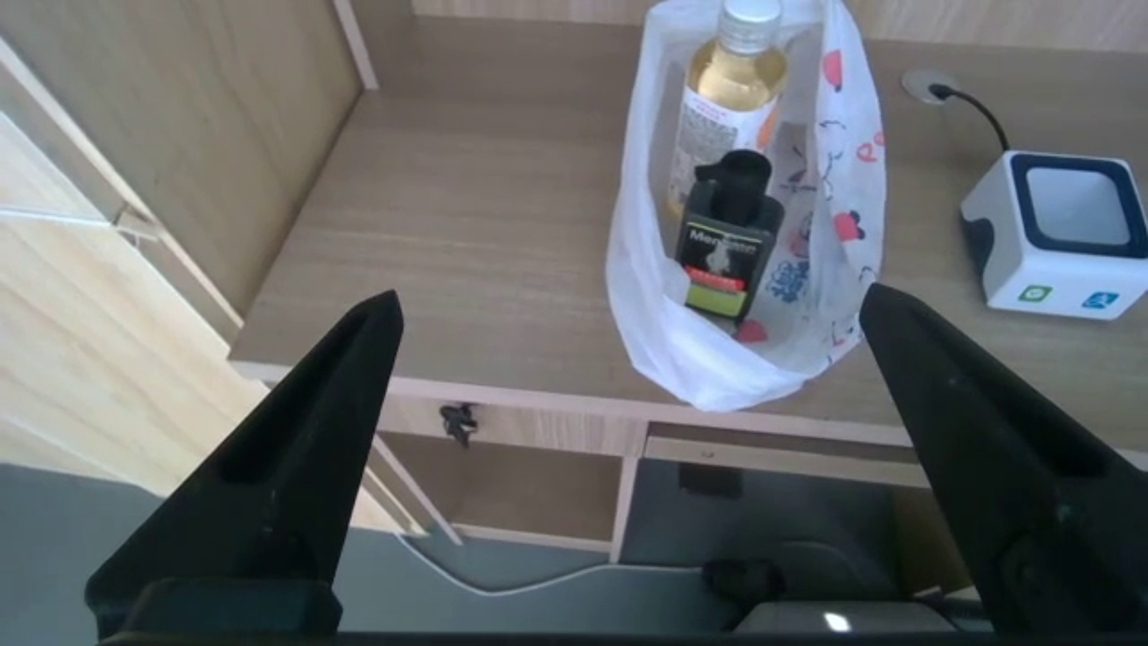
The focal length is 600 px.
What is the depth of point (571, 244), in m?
0.511
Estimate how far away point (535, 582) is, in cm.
104.6
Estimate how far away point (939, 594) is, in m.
1.022
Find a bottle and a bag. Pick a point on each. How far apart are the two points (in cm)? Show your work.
Bottle: at (739, 69), depth ≈ 39.8 cm
Bag: at (723, 370), depth ≈ 35.9 cm
Offset in the image plane ≈ 20.0 cm
Depth offset = 39.8 - 35.9 = 3.9 cm
Total distance = sqrt(offset in the image plane^2 + depth offset^2) = sqrt(20.0^2 + 3.9^2) = 20.4 cm
